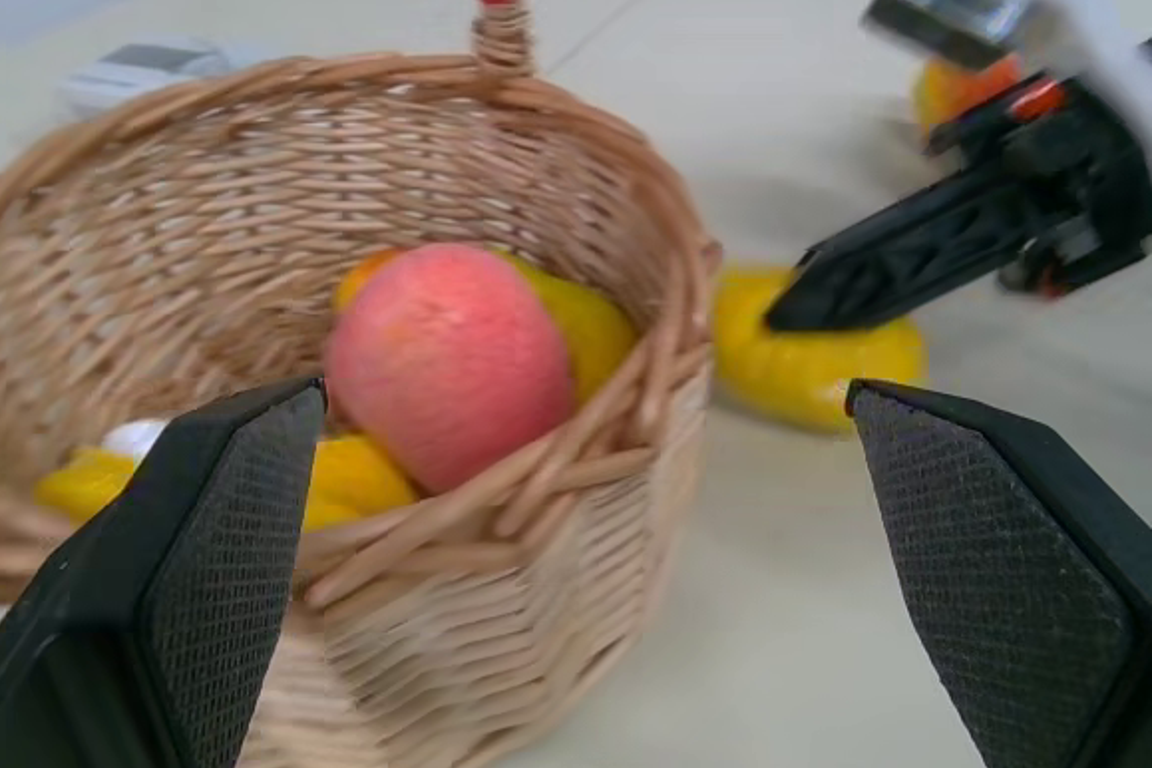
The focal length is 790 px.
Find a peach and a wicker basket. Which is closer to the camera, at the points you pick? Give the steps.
Peach: at (446, 357), depth: about 19.3 cm
Wicker basket: at (150, 265), depth: about 25.8 cm
Compare the depths: 19.3 < 25.8
Answer: peach
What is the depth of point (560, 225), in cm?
25.8
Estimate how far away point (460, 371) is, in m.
0.192
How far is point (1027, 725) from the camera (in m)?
0.068
